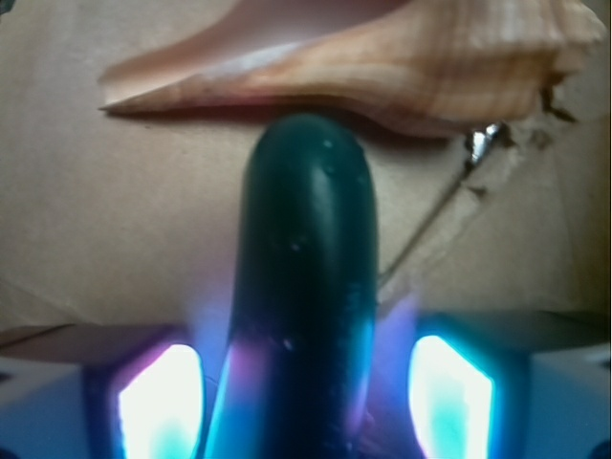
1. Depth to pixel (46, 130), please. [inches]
2.6 inches
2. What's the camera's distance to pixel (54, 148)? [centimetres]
6.6 centimetres
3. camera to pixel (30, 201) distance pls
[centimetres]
6.6 centimetres
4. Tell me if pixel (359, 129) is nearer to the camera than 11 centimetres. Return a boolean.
true
